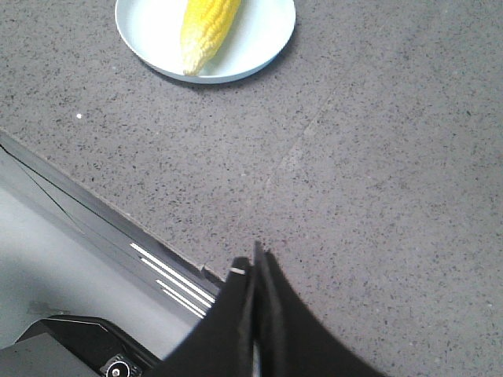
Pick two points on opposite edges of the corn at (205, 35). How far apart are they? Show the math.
Actual span ≈ 3.9 cm
Endpoints: (182, 28), (223, 40)
Apparent span = √((223 − 182)² + (40 − 28)²) = 43 px
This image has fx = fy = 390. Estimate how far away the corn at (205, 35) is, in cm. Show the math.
Depth = focal length × actual span / apparent span = 390 × 3.9 / 43 = 35.4 cm
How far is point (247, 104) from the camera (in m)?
0.375
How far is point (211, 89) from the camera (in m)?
0.379
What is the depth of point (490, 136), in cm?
37.7
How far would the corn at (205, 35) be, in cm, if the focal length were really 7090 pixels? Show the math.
Depth = focal length × actual span / apparent span = 7090 × 3.9 / 43 = 643.0 cm
